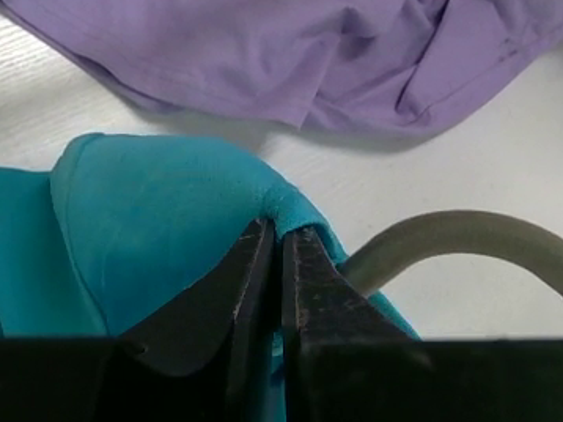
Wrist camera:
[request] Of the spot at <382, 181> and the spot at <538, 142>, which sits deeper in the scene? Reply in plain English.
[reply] In this photo, of the spot at <382, 181> and the spot at <538, 142>, the more distant one is the spot at <538, 142>.
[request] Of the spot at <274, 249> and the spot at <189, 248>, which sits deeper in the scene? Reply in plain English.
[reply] In this photo, of the spot at <274, 249> and the spot at <189, 248>, the more distant one is the spot at <189, 248>.
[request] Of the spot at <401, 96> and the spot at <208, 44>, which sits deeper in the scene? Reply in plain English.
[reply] In this photo, of the spot at <401, 96> and the spot at <208, 44>, the more distant one is the spot at <401, 96>.
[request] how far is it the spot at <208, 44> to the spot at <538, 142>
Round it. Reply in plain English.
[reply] From the spot at <208, 44> to the spot at <538, 142> it is 29 centimeters.
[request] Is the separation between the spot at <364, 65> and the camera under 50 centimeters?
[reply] yes
